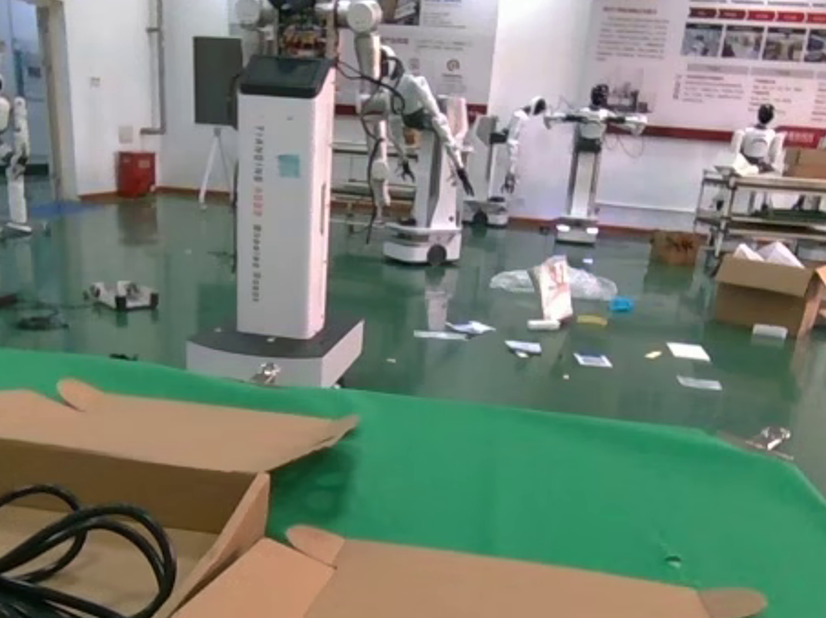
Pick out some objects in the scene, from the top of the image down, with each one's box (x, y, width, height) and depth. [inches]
black display screen: [239, 55, 93, 43], 96.2 in
white robot: [367, 57, 105, 209], 221.2 in
white robot: [543, 84, 104, 162], 259.4 in
white robot: [463, 97, 84, 131], 268.8 in
white robot: [729, 104, 57, 69], 230.1 in
red box: [117, 151, 40, 46], 269.5 in
white plastic bag: [490, 268, 128, 33], 195.5 in

